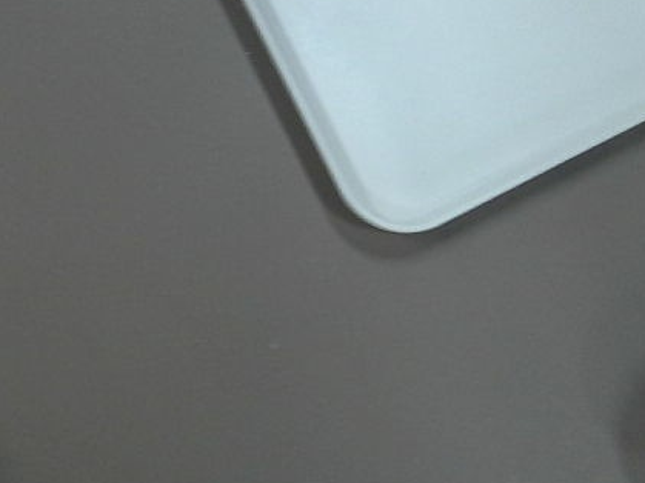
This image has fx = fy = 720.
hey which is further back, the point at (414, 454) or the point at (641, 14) The point at (641, 14).
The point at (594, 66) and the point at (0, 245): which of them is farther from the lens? The point at (594, 66).
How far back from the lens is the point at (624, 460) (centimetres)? Approx. 34 centimeters.
